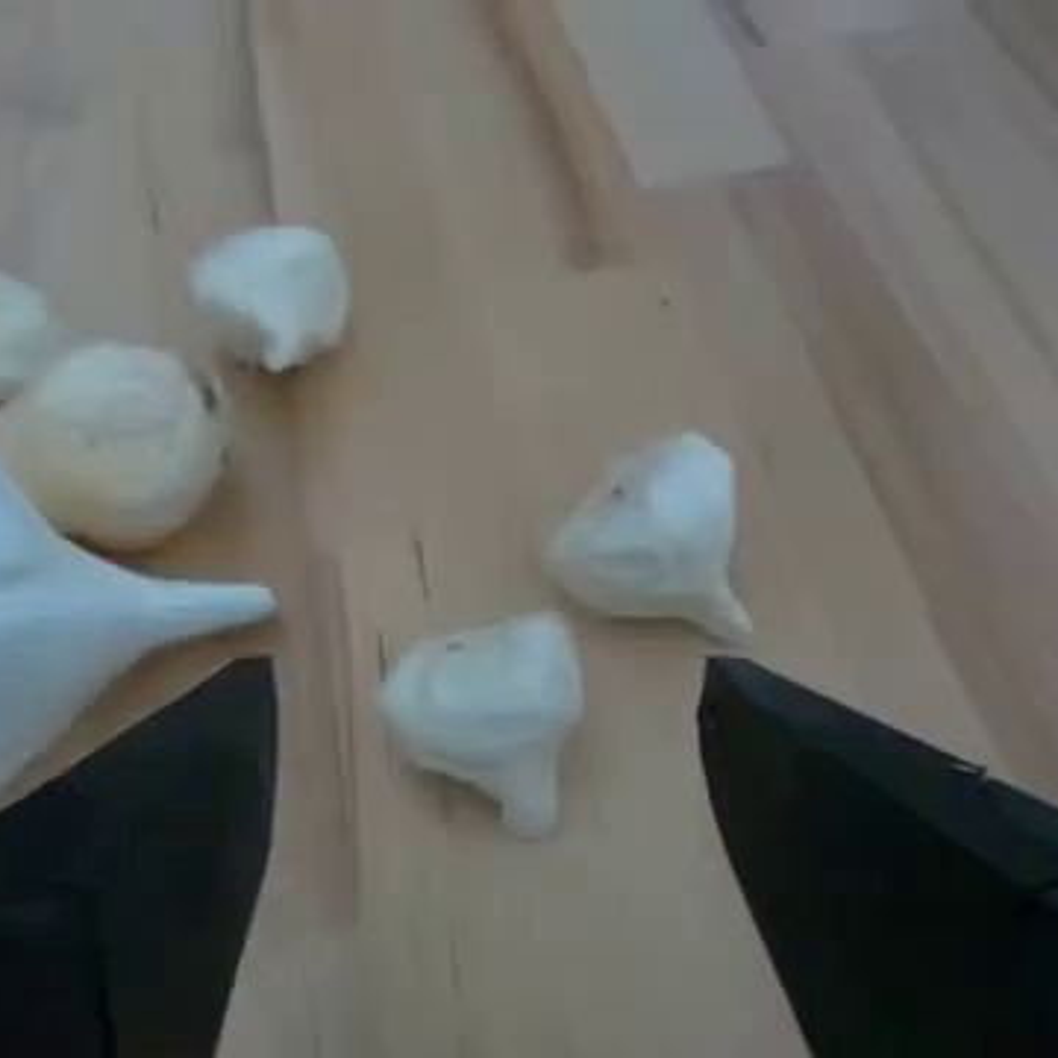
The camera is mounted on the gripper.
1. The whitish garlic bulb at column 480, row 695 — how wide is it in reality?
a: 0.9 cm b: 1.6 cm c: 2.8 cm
c
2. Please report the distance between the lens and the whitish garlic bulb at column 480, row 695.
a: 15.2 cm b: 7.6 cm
a
